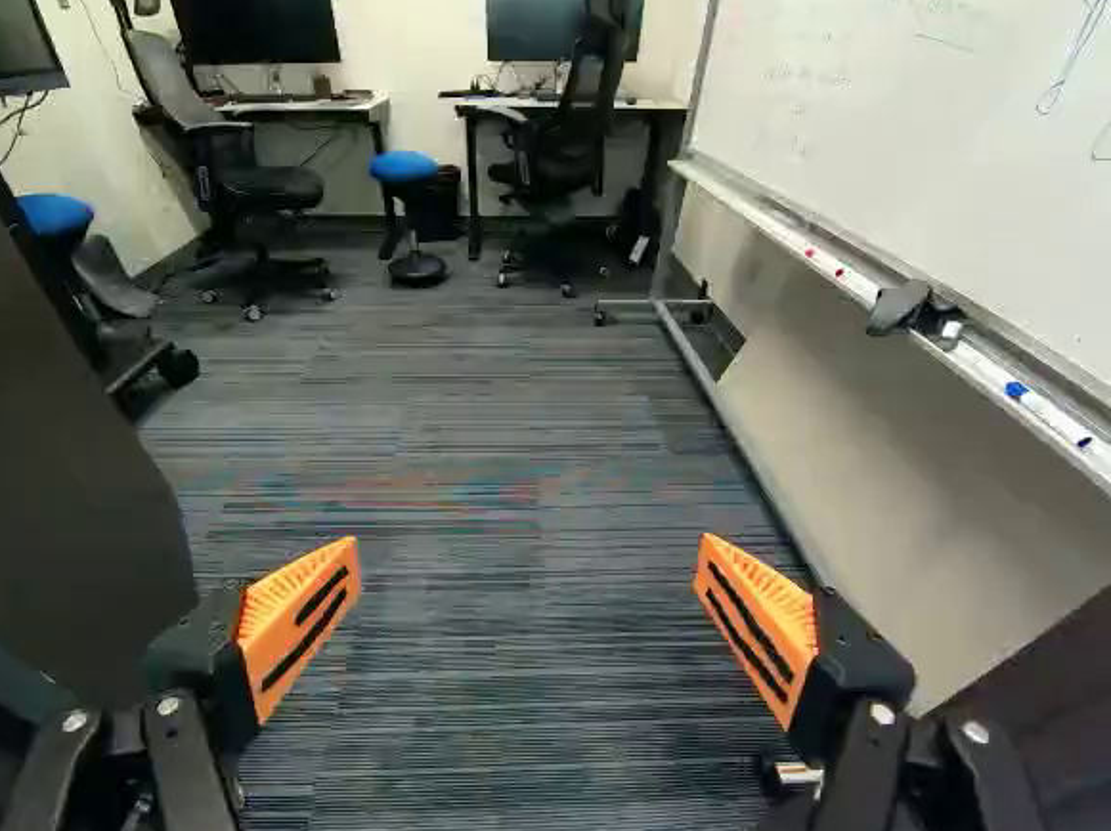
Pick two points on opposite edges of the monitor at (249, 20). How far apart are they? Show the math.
Physical size ≈ 80.6 cm
Opposite edges: (177, 22), (334, 19)
Size in pixels = √((334 − 177)² + (22 − 19)²) = 157 px
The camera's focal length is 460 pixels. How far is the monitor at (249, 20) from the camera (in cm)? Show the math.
Depth = focal length × physical size ÷ size in pixels = 460 × 80.6 ÷ 157 = 236.2 cm
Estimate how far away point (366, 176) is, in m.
3.004
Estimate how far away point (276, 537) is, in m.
1.206
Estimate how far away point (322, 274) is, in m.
2.560
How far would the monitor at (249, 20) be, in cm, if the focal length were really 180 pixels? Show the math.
Depth = focal length × physical size ÷ size in pixels = 180 × 80.6 ÷ 157 = 92.4 cm
